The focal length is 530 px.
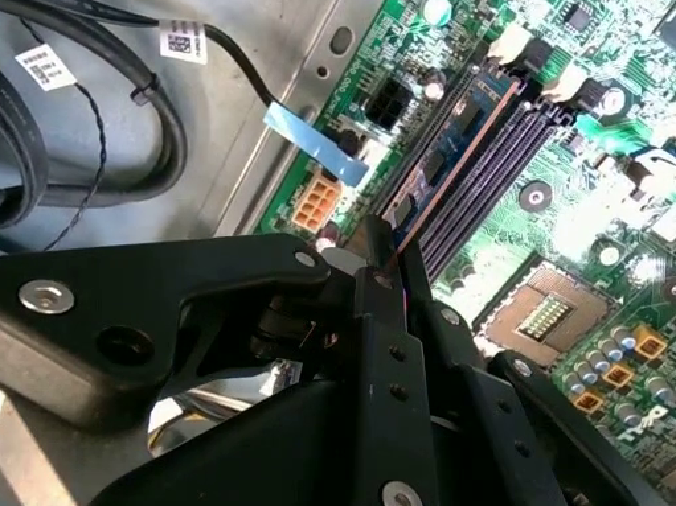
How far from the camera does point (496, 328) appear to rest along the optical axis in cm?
21.0

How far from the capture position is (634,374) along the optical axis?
21.2cm

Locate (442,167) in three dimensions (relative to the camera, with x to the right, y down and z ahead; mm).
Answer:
(32, -27, 161)

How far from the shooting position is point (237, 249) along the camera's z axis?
10.4cm

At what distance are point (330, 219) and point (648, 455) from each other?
0.660 feet

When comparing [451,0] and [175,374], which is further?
[451,0]

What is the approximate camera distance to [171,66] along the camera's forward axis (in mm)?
180

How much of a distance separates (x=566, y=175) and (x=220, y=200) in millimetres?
128

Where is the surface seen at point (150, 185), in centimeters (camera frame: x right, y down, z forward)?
(-6.9, -2.5, 19.6)

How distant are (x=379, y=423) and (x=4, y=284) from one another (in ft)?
0.17

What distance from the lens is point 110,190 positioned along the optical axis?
19.5cm

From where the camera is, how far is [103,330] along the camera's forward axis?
7.1 centimetres

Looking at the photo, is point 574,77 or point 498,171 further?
point 498,171

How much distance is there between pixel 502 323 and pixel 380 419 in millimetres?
148

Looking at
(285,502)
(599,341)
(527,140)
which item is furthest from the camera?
(599,341)

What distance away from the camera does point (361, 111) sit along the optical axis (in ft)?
0.56

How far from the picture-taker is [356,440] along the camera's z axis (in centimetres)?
6.9

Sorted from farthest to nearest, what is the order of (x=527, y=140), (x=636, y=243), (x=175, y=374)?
1. (x=636, y=243)
2. (x=527, y=140)
3. (x=175, y=374)

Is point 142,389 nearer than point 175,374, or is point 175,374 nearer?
point 142,389

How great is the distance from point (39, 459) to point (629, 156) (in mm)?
186

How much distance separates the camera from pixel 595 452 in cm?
9.4

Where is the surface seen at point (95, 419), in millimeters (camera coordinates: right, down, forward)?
(-31, 21, 67)
